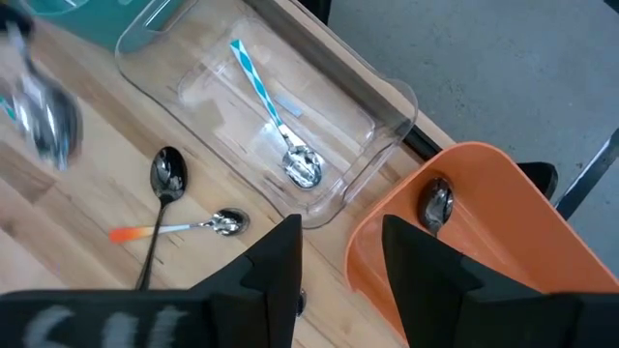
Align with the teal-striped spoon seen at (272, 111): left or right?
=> Left.
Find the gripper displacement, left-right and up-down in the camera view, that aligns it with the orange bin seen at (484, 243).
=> Right: 8 inches and down: 6 inches.
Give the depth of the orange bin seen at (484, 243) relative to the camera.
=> 15 inches.
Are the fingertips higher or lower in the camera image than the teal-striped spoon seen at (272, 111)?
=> Lower.
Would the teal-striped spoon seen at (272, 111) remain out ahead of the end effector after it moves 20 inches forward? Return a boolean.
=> False
